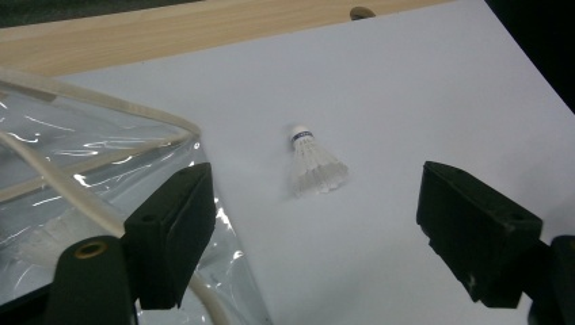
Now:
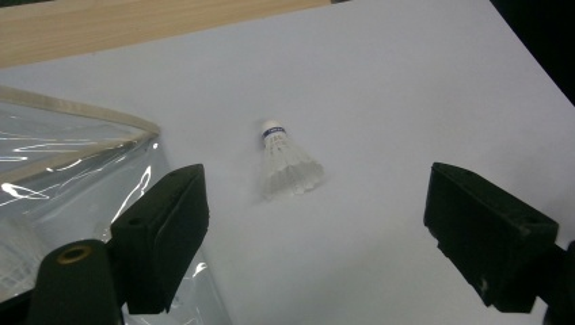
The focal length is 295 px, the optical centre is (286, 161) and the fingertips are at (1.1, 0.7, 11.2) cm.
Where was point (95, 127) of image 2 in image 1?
[147, 127]
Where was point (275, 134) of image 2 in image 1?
[304, 138]
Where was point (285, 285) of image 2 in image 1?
[312, 274]
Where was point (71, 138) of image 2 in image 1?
[129, 136]
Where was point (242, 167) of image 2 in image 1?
[274, 166]
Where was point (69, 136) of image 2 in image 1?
[128, 134]
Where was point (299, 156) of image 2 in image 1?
[326, 158]
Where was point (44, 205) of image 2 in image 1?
[104, 194]
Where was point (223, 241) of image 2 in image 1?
[257, 233]
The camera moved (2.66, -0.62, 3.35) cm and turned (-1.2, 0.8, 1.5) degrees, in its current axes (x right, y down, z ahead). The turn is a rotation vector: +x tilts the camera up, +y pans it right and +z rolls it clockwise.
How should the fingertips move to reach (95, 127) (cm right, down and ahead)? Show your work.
Match in image 1: (147, 127)
Lens distortion: small
With the camera's turn undone = (147, 127) rotated by (1.2, -0.8, -1.5) degrees = (141, 124)
Parallax in x = 141 − 95 = 46 px
Pixels from centre = 141 − 286 = -145 px
Depth = (focal length × move right − pixels from centre × move ahead) / parallax = (295 × 2.66 − (-145) × 3.35) / 46 = (784.7 − (-485.75)) / 46 = 1270.45 / 46 = 27.6 cm
Right of the camera ≈ -18.1 cm
Down from the camera ≈ -3.2 cm
From the fingertips = (right, down, depth) − fingertips = (-18.1, -3.2, 27.6) − (1.1, 0.7, 11.2) = (-19.2, -3.9, 16.4) cm
Between the fingers? no
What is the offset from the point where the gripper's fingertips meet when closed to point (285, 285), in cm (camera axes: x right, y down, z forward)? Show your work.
Match in image 1: (312, 274)
Lens distortion: small
With the camera's turn undone = (312, 274) rotated by (1.2, -0.8, -1.5) degrees = (311, 266)
Parallax in x = 311 − 285 = 26 px
Pixels from centre = 311 − 286 = 25 px
Depth = (focal length × move right − pixels from centre × move ahead) / parallax = (295 × 2.66 − 25 × 3.35) / 26 = (784.7 − 83.75) / 26 = 700.95 / 26 = 27.0 cm
Right of the camera = (x − centre x) × depth / focal length = (285 − 286) × 27.0 / 295 = -0.1 cm
Down from the camera = (y − centre y) × depth / focal length = (285 − 161) × 27.0 / 295 = 11.3 cm
From the fingertips = (right, down, depth) − fingertips = (-0.1, 11.3, 27.0) − (1.1, 0.7, 11.2) = (-1.2, 10.6, 15.8) cm
Between the fingers? no
